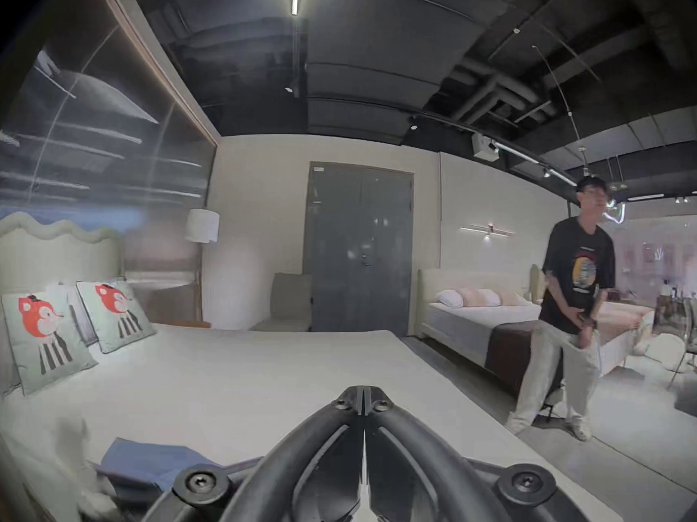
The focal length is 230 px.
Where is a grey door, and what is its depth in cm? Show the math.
Location: (360, 248)
Opposite edges: (303, 245), (413, 251)
Apparent size = √((413 - 303)² + (251 - 245)²) = 110 px
Physical size ≈ 145.3 cm
Distance from the camera = focal length · physical size / apparent size = 230 · 145.3 / 110 = 303.8 cm
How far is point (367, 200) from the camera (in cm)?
292.9
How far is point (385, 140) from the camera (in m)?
2.822
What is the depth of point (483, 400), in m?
1.403
